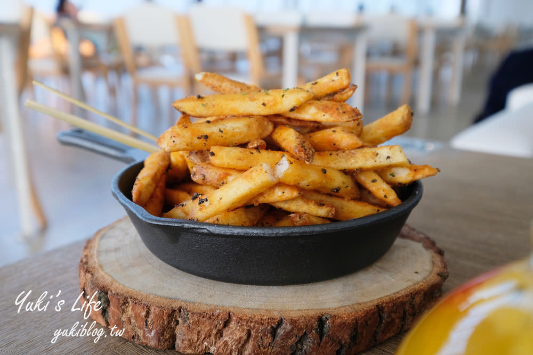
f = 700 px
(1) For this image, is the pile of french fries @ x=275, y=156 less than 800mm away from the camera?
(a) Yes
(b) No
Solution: a
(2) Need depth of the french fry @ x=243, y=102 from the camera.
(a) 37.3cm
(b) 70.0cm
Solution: a
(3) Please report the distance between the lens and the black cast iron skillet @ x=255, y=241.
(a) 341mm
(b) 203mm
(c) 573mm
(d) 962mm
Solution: a
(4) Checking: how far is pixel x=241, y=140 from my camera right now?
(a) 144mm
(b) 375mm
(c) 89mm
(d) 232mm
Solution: b
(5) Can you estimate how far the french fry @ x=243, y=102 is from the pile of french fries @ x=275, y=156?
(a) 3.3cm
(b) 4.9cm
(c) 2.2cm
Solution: a
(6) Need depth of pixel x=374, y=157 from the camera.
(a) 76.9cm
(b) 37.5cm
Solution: b
